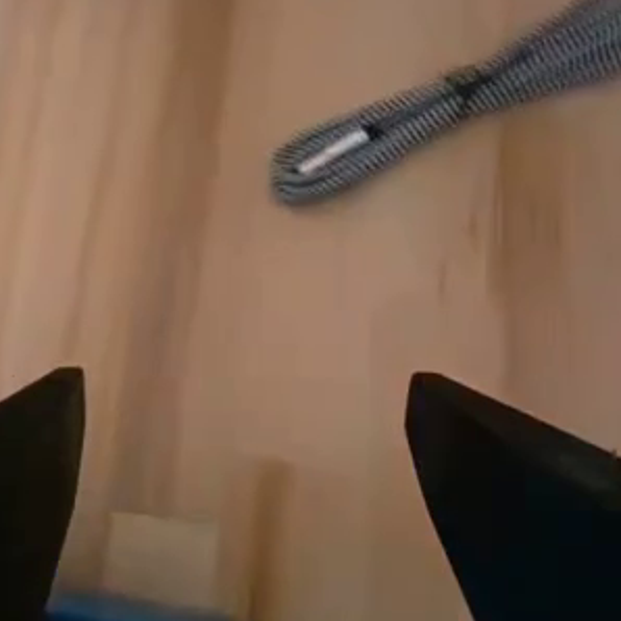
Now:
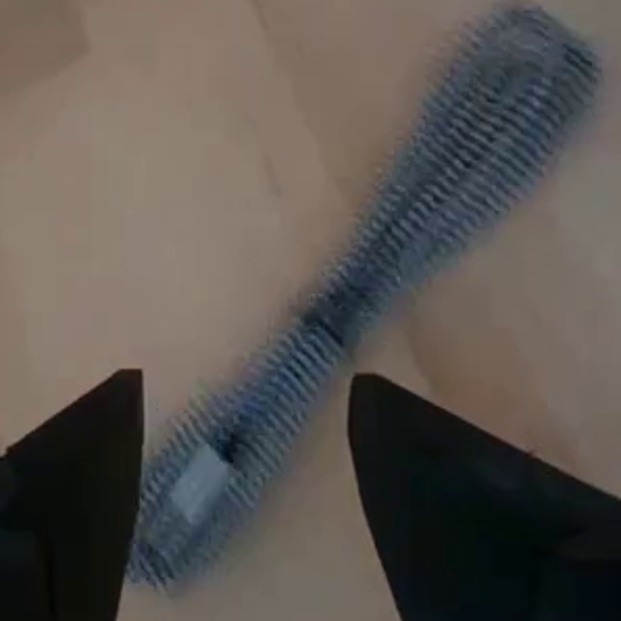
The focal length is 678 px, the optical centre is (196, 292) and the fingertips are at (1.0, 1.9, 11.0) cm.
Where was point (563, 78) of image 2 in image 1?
out of view
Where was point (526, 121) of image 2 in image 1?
out of view
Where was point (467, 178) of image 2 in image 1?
[594, 42]
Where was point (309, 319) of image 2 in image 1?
[453, 84]
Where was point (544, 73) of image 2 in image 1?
out of view
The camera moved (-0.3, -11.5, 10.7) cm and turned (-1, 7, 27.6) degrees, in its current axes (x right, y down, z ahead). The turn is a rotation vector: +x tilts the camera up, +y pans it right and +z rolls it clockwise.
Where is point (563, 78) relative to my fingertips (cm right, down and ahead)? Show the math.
In image 1: out of view, so can't triangulate
Depth by eye ≈ 14.6 cm
Right of the camera = (x − centre x) × depth ÷ focal length = (563 − 196) × 14.6 ÷ 678 = 7.9 cm
Down from the camera = (y − centre y) × depth ÷ focal length = (78 − 292) × 14.6 ÷ 678 = -4.6 cm
From the fingertips = (right, down, depth) − fingertips = (7.9, -4.6, 14.6) − (1.0, 1.9, 11.0) = (6.9, -6.5, 3.6) cm
If I closed now, would that point be between the fingertips? no
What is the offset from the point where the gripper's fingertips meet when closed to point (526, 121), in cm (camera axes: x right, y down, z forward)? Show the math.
In image 1: out of view, so can't triangulate
Depth by eye ≈ 14.7 cm
Right of the camera = (x − centre x) × depth ÷ focal length = (526 − 196) × 14.7 ÷ 678 = 7.2 cm
Down from the camera = (y − centre y) × depth ÷ focal length = (121 − 292) × 14.7 ÷ 678 = -3.7 cm
From the fingertips = (right, down, depth) − fingertips = (7.2, -3.7, 14.7) − (1.0, 1.9, 11.0) = (6.2, -5.6, 3.7) cm
If I closed now, would that point be between the fingertips? no
